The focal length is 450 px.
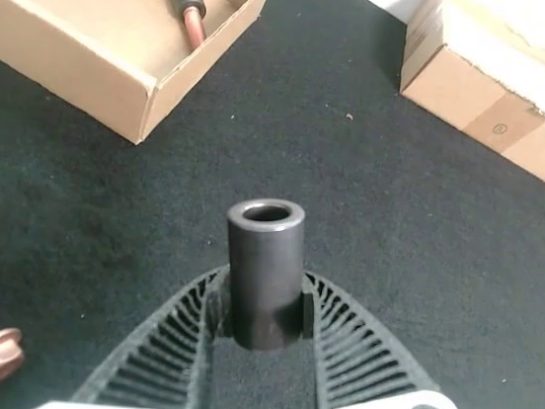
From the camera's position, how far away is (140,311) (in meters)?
0.189

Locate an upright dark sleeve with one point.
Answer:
(264, 260)

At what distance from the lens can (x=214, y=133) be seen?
256mm

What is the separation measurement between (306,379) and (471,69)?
0.807 ft

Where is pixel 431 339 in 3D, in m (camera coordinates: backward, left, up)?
(-0.246, -0.088, -0.074)

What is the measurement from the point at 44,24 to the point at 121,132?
0.189 ft

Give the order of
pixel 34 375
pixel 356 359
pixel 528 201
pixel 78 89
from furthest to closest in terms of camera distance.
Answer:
pixel 528 201
pixel 78 89
pixel 34 375
pixel 356 359

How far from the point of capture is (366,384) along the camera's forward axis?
0.087 meters

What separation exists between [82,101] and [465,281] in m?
0.244

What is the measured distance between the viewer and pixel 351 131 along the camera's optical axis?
12.22 inches

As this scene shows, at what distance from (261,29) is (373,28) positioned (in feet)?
0.419

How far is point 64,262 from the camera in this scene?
18.8cm

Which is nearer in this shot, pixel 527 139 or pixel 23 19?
pixel 23 19

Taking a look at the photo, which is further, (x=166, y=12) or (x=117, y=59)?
(x=166, y=12)

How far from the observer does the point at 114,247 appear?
200 millimetres

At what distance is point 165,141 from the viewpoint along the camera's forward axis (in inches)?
9.44

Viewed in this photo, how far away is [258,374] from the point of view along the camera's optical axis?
7.70 inches

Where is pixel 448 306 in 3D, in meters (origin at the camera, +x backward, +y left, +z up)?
(-0.264, -0.104, -0.060)
